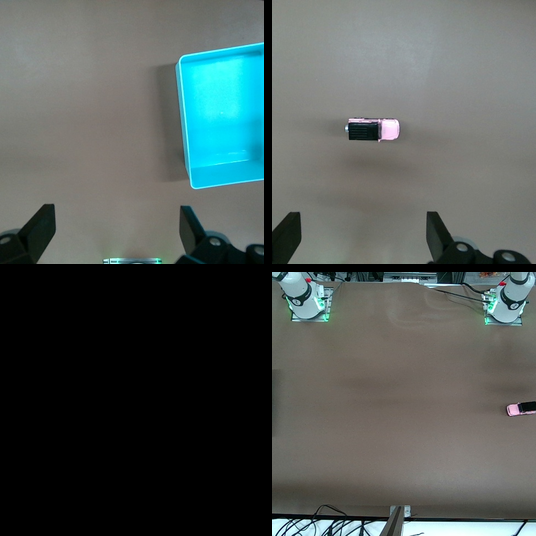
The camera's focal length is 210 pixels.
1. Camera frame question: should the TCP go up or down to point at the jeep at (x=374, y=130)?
Up.
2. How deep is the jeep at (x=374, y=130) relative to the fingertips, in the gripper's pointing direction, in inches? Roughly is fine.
Roughly 14 inches.
